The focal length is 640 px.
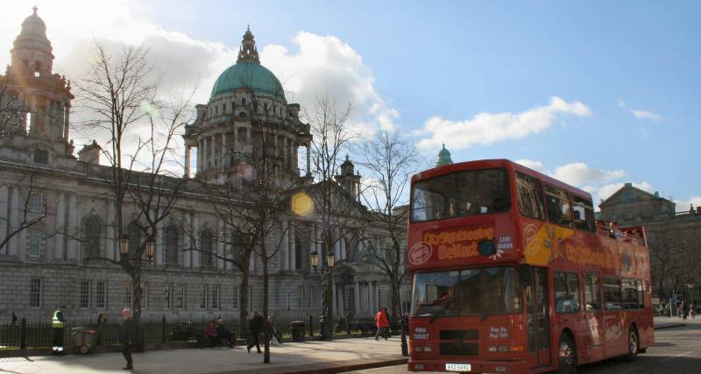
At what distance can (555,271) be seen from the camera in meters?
14.3

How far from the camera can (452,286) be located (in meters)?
13.3

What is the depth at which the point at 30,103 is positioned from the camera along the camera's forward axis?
5091 cm

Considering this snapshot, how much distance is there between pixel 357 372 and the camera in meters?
18.2

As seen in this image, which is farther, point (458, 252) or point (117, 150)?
point (117, 150)

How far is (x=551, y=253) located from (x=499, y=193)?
207cm

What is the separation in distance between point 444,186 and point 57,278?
43.6 metres

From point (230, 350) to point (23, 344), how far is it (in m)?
7.52

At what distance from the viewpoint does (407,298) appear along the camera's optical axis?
77500 mm

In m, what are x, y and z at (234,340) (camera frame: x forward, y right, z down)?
(27.80, -5.05, 6.68)

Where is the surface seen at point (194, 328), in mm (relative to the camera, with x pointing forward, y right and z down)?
(32219, -7848, 7118)

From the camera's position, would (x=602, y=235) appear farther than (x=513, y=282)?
Yes

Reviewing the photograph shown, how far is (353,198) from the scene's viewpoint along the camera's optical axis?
33.8 meters

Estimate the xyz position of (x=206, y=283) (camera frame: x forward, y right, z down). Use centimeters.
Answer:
(6219, -1404, 939)

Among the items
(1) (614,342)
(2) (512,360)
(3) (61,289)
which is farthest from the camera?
(3) (61,289)

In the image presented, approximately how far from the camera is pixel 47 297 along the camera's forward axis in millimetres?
48469

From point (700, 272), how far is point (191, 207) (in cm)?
5945

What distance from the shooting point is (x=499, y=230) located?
12969 mm

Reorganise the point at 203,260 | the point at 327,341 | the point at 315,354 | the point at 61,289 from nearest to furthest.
the point at 315,354 → the point at 327,341 → the point at 61,289 → the point at 203,260

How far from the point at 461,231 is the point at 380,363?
26.7ft

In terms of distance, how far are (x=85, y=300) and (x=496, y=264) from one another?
47.5 metres

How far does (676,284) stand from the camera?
242 feet

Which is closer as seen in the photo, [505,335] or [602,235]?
[505,335]
